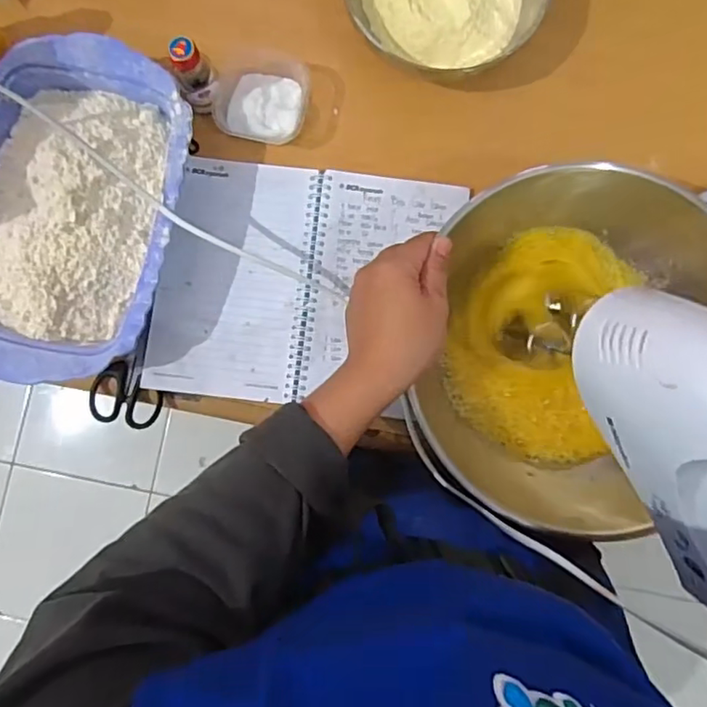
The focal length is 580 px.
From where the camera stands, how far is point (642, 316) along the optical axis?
1.079ft

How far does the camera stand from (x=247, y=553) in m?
0.327

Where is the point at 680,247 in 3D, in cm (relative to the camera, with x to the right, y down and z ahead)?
(25.8, -8.6, 46.6)

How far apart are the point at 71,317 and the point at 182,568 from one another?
0.806 ft

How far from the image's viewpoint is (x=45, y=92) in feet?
1.510

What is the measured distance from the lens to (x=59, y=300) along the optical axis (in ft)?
1.466

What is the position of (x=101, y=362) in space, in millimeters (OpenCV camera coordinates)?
(-196, 6, 442)

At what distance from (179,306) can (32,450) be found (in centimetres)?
97.7

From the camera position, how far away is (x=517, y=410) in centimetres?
50.1

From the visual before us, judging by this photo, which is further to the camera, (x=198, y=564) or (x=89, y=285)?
(x=89, y=285)

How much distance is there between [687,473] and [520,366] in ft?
0.611

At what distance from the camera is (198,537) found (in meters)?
0.325

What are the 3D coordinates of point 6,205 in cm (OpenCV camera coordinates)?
(-28.7, -12.3, 45.5)

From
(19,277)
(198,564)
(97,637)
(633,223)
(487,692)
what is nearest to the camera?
(487,692)

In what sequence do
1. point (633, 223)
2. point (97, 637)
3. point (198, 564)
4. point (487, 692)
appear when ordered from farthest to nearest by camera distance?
point (633, 223) > point (198, 564) > point (97, 637) > point (487, 692)

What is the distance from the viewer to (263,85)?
1.626 ft

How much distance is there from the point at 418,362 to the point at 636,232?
0.242 m

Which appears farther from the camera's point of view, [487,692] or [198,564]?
[198,564]

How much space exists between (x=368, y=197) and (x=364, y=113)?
3.47 inches

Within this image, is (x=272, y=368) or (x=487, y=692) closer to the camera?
(x=487, y=692)

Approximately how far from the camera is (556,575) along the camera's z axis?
37.8 centimetres

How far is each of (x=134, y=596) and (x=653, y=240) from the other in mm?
452

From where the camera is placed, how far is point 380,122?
53.6 centimetres
